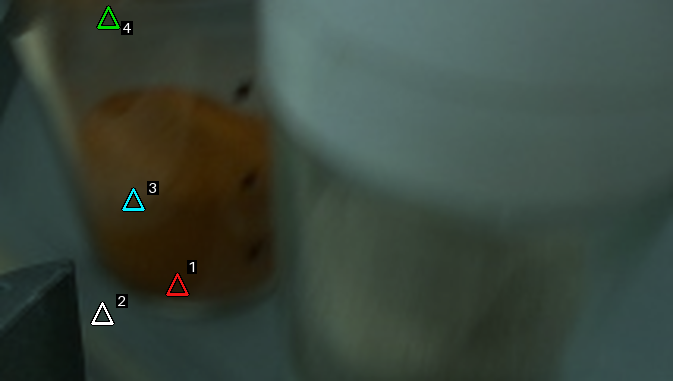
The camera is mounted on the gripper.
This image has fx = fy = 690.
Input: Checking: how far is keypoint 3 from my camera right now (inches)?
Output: 7.8 inches
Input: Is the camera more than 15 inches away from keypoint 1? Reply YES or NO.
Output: NO
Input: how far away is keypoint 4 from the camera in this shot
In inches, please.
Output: 6.6 inches
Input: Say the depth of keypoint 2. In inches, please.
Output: 7.9 inches
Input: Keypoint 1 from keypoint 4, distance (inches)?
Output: 3.4 inches
